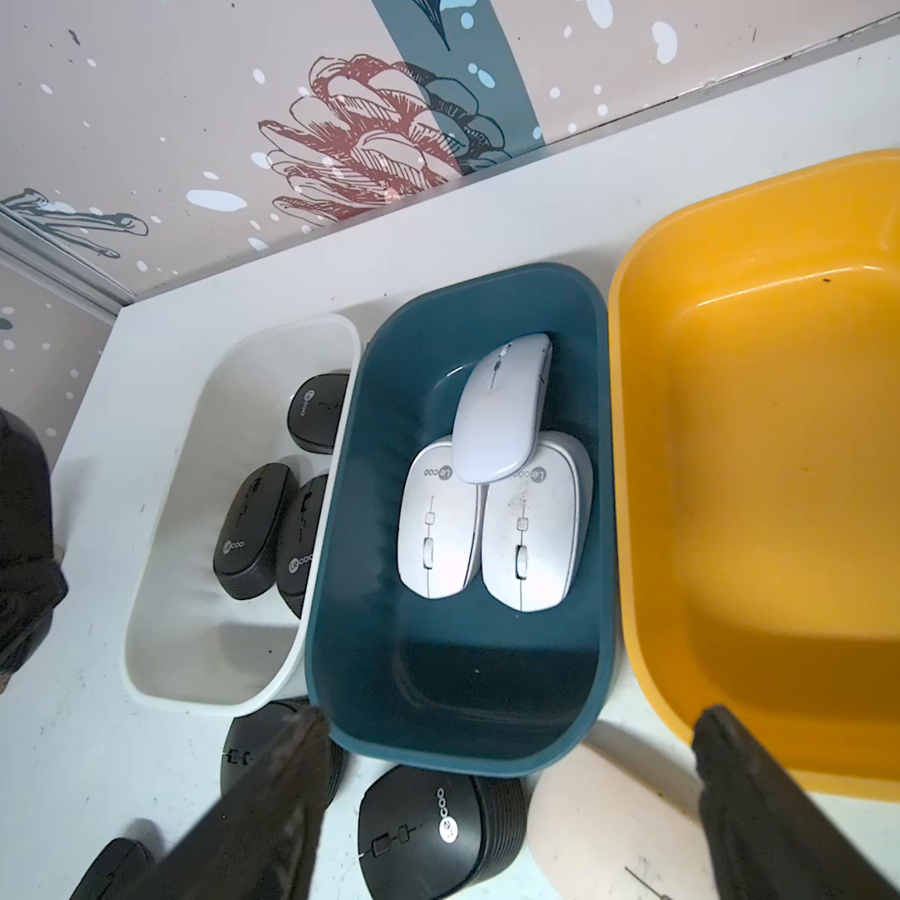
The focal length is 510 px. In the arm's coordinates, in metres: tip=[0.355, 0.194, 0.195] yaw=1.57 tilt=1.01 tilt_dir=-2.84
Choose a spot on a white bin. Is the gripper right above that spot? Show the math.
White bin: pixel (184, 608)
Where the gripper would land: (677, 727)
Gap right in the picture: about -0.333 m
Gap up in the picture: about 0.068 m
Picture right, in the arm's axes = (cos(yaw), sin(yaw)) = (cos(1.57), sin(1.57)) = (0.001, 1.000)
Picture up, in the arm's axes = (-sin(yaw), cos(yaw)) = (-1.000, 0.001)
Move = gap right * picture right + gap up * picture up = -0.333 * (0.001, 1.000) + 0.068 * (-1.000, 0.001) = (-0.068, -0.333) m
New position = tip + move = (0.355, 0.194) + (-0.068, -0.333) = (0.287, -0.139) m
Length of the move = sqrt((-0.068)^2 + (-0.333)^2) = 0.340 m
Lined up (within 0.02 m)? 0.340 >= 0.02, so no
